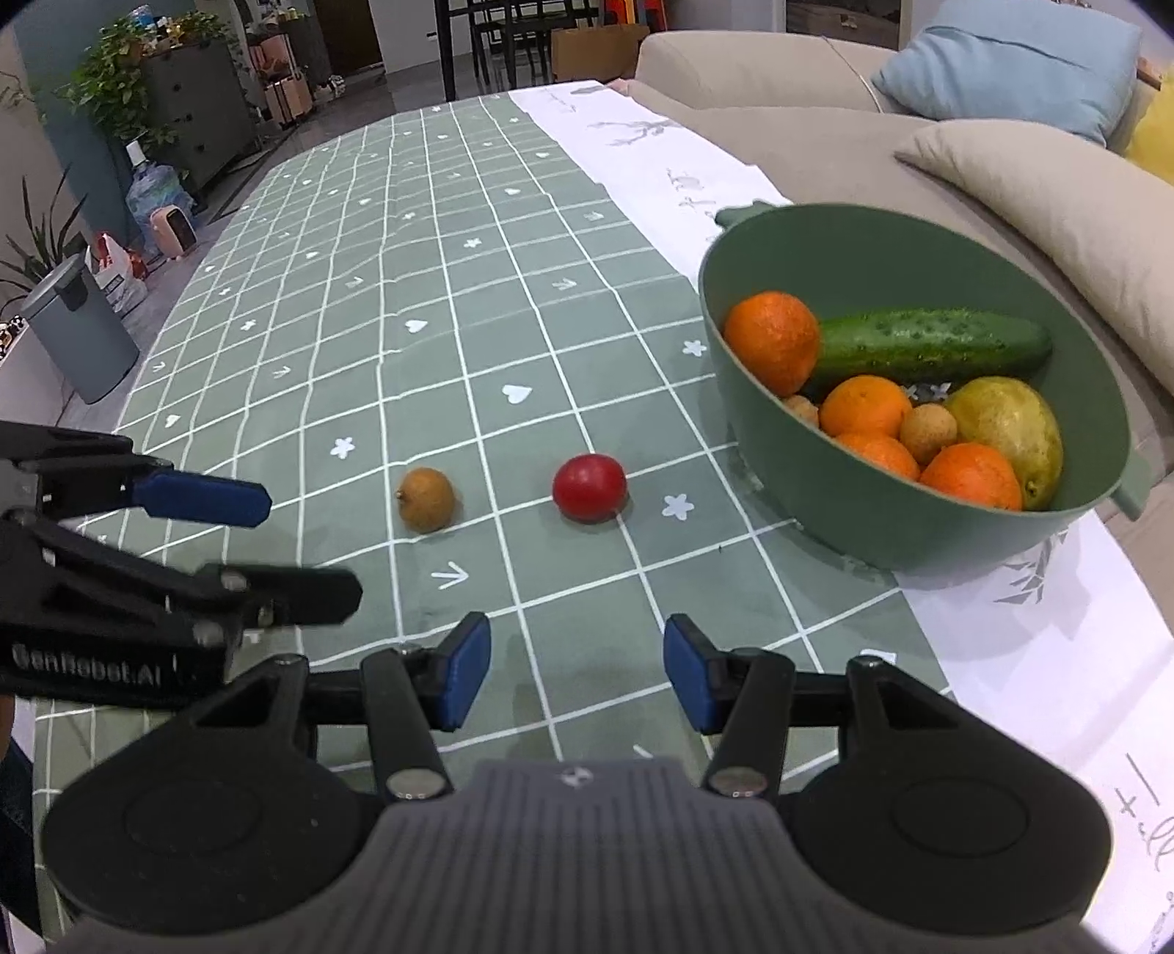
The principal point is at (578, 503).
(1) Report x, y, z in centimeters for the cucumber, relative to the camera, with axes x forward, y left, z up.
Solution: (21.1, -15.1, 6.8)
